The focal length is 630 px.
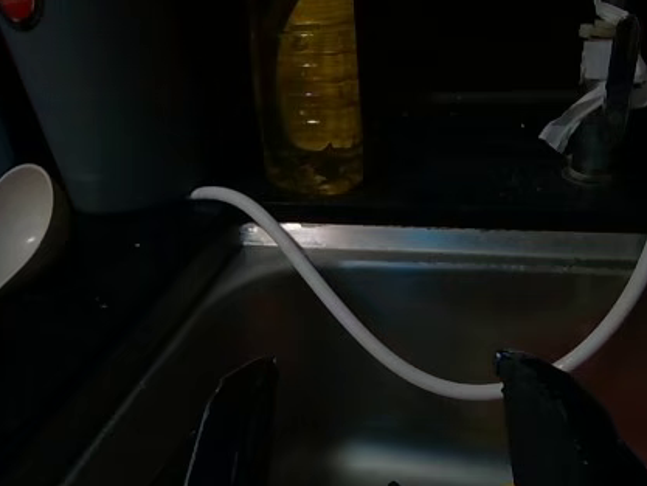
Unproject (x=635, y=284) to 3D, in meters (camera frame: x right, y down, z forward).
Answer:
(0.197, 0.026, 0.392)

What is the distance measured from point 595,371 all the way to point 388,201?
191 millimetres

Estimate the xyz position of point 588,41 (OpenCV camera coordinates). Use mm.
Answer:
(168, -128, 402)

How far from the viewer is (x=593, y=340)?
40.4 centimetres

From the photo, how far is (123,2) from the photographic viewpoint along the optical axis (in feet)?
1.369

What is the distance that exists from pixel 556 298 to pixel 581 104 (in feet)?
0.414

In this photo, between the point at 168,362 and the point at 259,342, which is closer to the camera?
the point at 168,362

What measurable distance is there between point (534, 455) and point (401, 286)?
13.87 inches

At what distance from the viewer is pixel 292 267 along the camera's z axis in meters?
0.449

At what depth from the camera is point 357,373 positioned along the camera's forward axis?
18.81 inches

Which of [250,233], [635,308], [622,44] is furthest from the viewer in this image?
[250,233]

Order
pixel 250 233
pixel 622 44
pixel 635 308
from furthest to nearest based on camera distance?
pixel 250 233 → pixel 635 308 → pixel 622 44

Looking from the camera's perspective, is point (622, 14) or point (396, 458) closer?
point (622, 14)

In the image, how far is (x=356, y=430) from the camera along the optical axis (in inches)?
20.08

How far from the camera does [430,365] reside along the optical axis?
0.461 metres

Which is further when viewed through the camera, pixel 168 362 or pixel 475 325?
pixel 475 325

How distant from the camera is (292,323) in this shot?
1.467 ft

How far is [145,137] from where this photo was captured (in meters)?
0.453

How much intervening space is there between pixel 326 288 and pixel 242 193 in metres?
0.115

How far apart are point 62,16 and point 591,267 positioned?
37.5 centimetres

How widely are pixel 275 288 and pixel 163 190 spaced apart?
114 millimetres

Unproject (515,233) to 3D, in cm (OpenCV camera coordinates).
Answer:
(13.0, -0.6, 42.5)

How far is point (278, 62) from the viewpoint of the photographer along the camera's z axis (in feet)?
1.521
